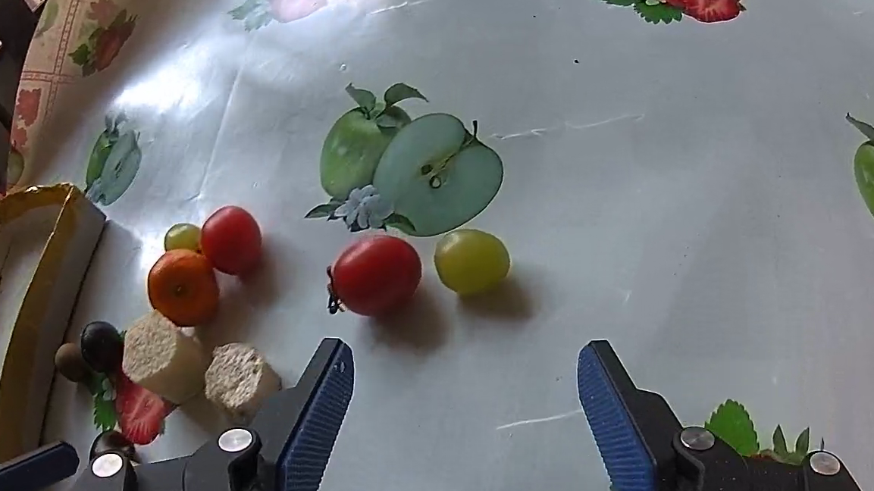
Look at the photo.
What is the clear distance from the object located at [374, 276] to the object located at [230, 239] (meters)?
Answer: About 0.055 m.
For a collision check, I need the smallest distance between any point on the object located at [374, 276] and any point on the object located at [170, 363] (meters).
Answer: About 0.064 m.
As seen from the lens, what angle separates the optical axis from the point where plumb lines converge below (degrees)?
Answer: About 30 deg.
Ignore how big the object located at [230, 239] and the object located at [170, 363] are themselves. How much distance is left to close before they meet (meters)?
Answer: About 0.033 m.
